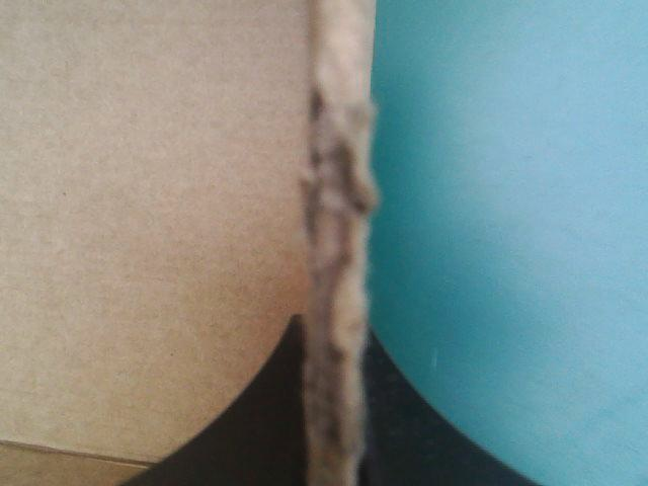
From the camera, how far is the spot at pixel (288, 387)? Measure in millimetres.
85

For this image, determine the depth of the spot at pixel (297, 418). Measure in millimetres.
76

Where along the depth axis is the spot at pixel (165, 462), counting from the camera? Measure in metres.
0.063

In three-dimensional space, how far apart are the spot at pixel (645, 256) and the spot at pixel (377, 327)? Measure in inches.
4.1

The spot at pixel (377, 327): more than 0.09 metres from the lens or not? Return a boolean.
true

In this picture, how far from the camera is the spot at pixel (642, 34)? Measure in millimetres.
182

